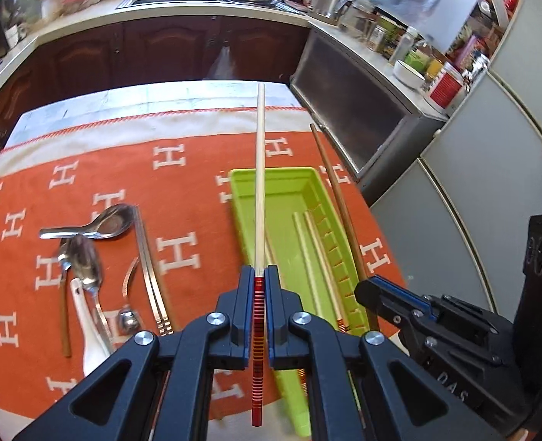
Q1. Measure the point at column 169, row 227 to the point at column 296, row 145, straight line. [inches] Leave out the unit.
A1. 10.1

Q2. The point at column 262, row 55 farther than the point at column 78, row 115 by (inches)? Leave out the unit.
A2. 21.1

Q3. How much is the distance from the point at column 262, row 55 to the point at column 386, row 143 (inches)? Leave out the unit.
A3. 25.6

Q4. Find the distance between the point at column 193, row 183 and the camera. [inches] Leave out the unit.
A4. 12.0

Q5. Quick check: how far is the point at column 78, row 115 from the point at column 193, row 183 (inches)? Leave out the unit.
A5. 11.8

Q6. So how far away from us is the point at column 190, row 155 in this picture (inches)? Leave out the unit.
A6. 12.8

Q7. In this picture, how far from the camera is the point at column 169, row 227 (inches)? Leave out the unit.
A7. 10.4

